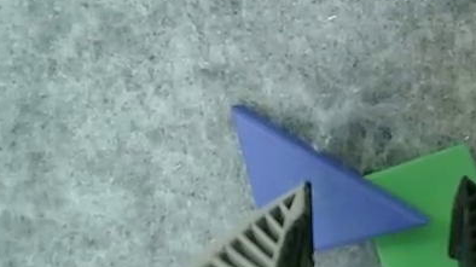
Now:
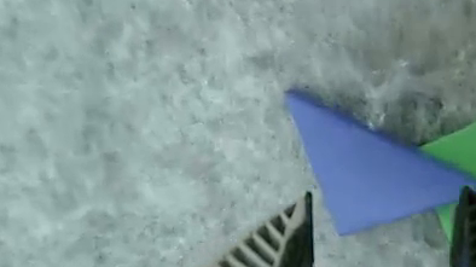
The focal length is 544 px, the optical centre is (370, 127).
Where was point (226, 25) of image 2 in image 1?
[180, 35]
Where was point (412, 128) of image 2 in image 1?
[358, 156]
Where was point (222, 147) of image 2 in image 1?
[160, 159]
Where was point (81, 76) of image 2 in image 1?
[19, 70]
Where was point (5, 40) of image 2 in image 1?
out of view
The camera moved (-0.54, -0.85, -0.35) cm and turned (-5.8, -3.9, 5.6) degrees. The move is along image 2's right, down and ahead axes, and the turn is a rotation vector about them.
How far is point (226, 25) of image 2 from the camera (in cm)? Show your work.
Match in image 1: (180, 35)
Lens distortion: small
Corrected for the turn = (180, 35) rotated by (5.8, 3.9, -5.6) degrees = (207, -3)
Shift in y = -3 - 25 = -28 px
Pixels from centre = -3 - 127 = -130 px
Depth = (focal length × move down - pixels from centre × move ahead) / shift = (544 × (-0.85) - (-130) × (-0.35)) / (-28) = (-462.4 - 45.5) / (-28) = -507.9 / (-28) = 18.1 cm
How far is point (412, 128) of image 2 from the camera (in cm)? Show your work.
Match in image 1: (358, 156)
Lens distortion: small
Corrected for the turn = (358, 156) rotated by (5.8, 3.9, -5.6) degrees = (395, 100)
Shift in y = 100 - 128 = -28 px
Pixels from centre = 100 - 127 = -27 px
Depth = (focal length × move down - pixels from centre × move ahead) / shift = (544 × (-0.85) - (-27) × (-0.35)) / (-28) = (-462.4 - 9.45) / (-28) = -471.85 / (-28) = 16.9 cm
